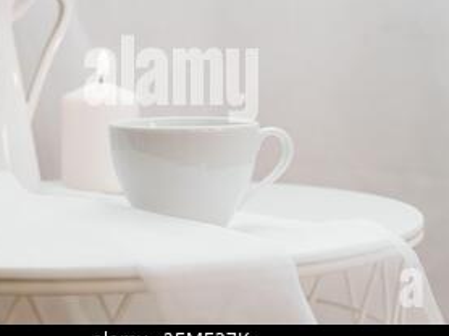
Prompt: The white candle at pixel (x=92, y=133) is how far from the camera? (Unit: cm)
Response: 126.3 centimeters

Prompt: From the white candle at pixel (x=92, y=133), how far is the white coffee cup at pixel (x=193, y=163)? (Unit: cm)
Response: 26.5 centimeters

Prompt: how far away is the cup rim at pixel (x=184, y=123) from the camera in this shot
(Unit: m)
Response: 1.094 meters

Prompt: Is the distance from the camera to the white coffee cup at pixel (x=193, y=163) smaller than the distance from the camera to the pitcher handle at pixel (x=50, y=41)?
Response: Yes

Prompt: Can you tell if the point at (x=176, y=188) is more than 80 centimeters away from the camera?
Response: Yes

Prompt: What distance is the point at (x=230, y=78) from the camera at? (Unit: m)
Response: 1.489 meters

